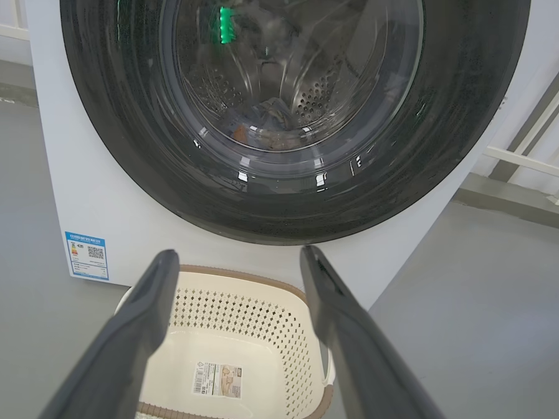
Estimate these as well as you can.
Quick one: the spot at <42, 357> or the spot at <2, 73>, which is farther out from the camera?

The spot at <2, 73>.

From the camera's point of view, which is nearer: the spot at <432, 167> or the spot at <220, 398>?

The spot at <432, 167>.

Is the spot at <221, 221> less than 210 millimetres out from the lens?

No.

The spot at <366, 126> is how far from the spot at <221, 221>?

226 millimetres.

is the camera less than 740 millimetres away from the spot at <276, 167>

Yes.

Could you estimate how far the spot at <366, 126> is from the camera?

397 millimetres.

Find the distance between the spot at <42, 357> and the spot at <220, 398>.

266 millimetres.

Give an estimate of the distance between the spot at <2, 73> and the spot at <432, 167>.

1164 millimetres.

